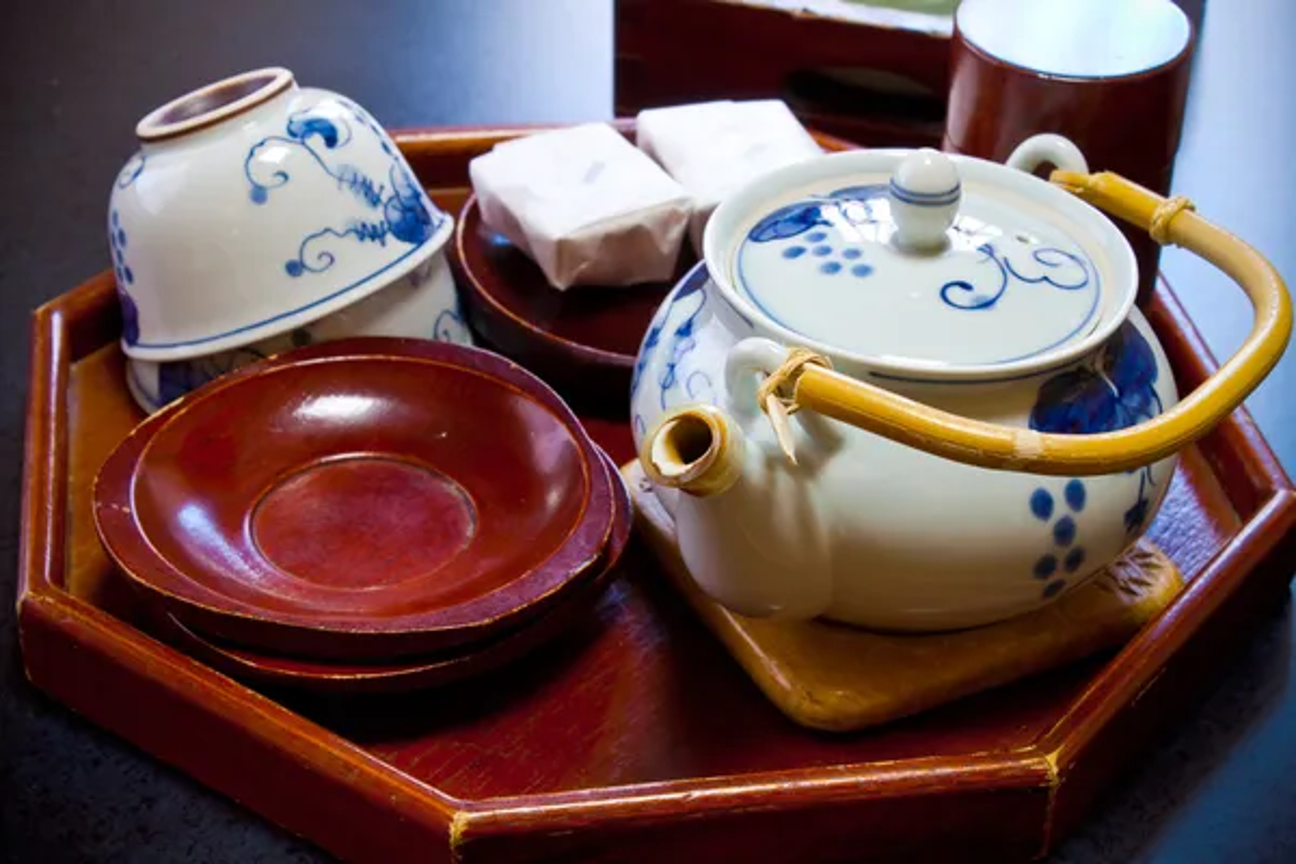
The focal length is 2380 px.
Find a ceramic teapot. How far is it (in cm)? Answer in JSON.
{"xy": [923, 383], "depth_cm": 54.6}
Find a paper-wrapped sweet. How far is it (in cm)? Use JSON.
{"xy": [584, 206], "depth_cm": 69.8}
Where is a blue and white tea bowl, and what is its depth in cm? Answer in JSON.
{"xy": [260, 217], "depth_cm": 66.5}
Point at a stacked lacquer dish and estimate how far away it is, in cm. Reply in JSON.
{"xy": [363, 515], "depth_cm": 64.7}
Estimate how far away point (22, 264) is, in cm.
82.0
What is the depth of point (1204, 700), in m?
0.624
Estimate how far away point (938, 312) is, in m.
0.561
